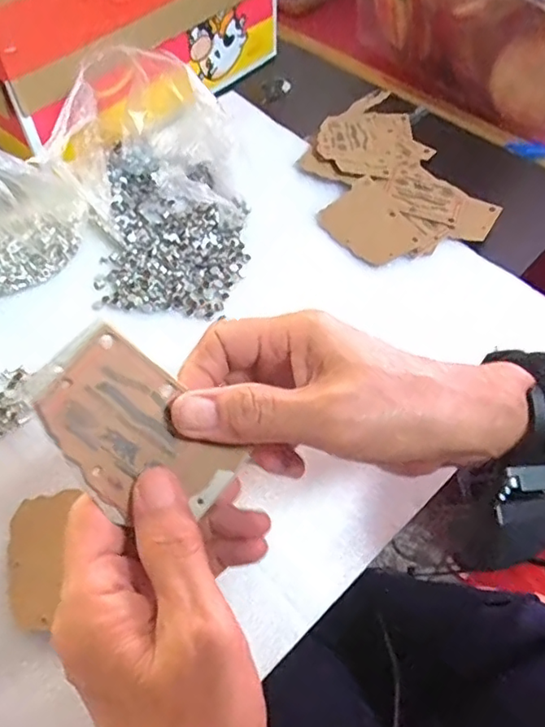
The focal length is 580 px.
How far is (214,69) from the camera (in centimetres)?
54.0

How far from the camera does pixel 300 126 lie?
52.9 centimetres

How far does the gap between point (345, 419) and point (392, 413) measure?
19 millimetres

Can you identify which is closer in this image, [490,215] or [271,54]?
[490,215]

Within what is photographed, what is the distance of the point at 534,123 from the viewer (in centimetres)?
56.8

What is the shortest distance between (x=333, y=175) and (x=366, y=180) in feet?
0.102

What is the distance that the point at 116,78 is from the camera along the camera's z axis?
42.3cm

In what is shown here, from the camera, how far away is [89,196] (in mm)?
403

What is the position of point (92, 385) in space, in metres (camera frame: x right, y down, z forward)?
(-0.069, 0.009, 0.219)

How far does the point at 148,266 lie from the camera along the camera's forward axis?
41.0 centimetres

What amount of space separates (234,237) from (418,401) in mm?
251

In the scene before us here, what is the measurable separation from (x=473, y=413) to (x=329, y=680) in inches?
10.56

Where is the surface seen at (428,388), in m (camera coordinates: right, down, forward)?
(0.063, 0.010, 0.231)

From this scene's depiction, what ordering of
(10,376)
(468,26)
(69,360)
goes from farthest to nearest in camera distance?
(468,26), (10,376), (69,360)

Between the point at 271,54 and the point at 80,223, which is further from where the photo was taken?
the point at 271,54

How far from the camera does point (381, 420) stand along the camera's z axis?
0.223 metres

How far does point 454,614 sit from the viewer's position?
1.407 feet

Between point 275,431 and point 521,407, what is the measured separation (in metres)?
0.104

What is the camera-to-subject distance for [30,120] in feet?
1.389

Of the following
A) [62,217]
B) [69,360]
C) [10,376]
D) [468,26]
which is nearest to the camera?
[69,360]

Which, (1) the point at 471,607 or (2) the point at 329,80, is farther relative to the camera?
(2) the point at 329,80

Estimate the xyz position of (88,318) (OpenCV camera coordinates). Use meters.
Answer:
(-0.128, -0.031, 0.398)

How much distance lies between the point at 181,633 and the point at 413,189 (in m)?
0.387
